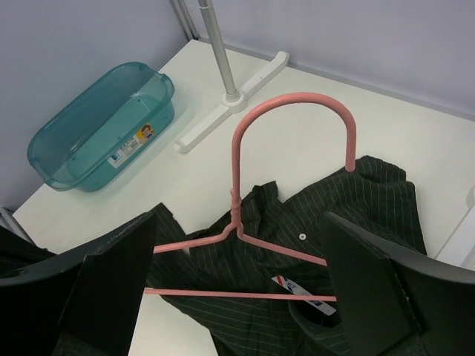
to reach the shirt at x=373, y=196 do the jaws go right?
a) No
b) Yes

b) Yes

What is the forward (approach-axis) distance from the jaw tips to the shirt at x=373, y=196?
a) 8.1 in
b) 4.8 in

a) 8.1 in

